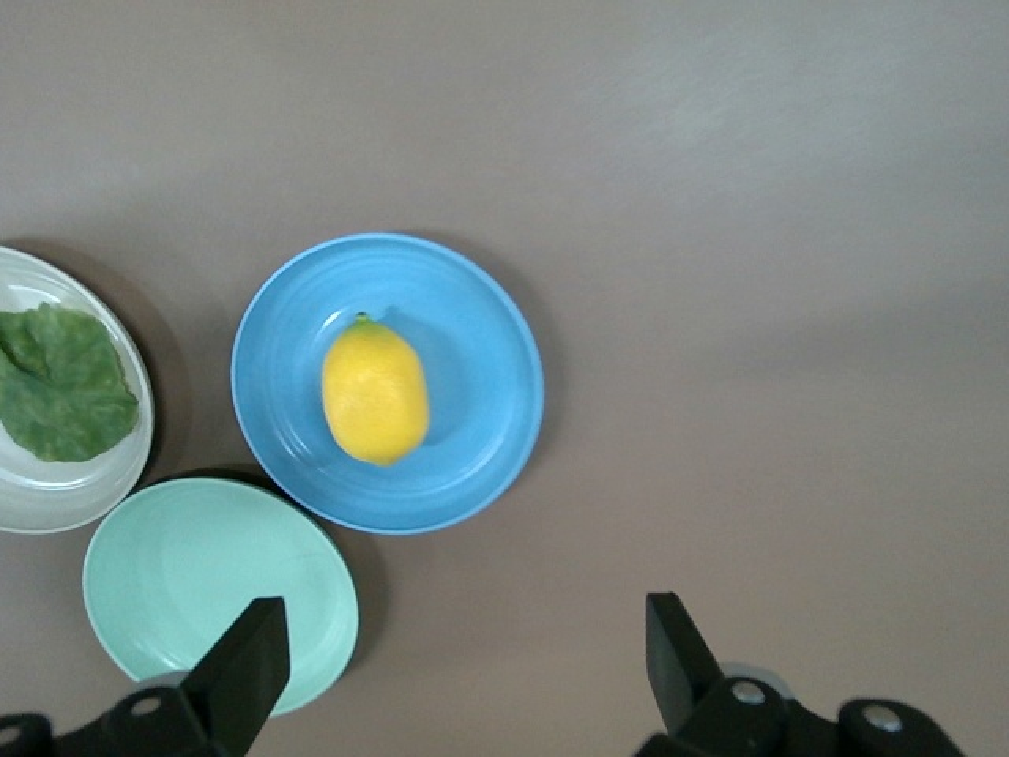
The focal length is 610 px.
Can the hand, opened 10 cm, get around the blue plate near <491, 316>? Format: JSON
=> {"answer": false}
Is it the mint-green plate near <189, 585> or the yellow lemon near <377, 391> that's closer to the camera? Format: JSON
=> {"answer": "yellow lemon"}
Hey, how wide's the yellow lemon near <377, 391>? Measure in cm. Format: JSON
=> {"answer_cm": 6}
